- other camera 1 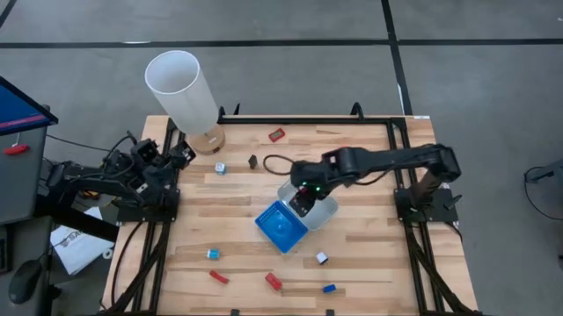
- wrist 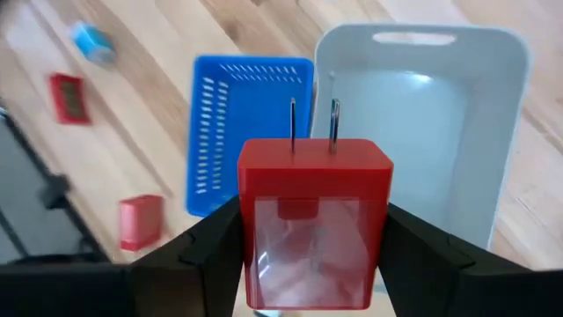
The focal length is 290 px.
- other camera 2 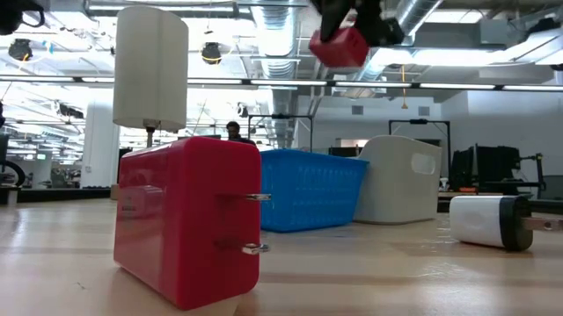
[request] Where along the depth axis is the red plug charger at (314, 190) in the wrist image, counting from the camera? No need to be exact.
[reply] roughly 8 cm
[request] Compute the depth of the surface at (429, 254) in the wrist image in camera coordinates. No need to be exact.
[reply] roughly 7 cm
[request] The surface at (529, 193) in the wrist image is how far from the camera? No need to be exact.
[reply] roughly 25 cm
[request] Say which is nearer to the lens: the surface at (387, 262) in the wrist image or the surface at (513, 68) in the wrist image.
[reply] the surface at (387, 262) in the wrist image
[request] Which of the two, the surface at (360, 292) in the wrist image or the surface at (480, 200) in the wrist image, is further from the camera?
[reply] the surface at (480, 200) in the wrist image
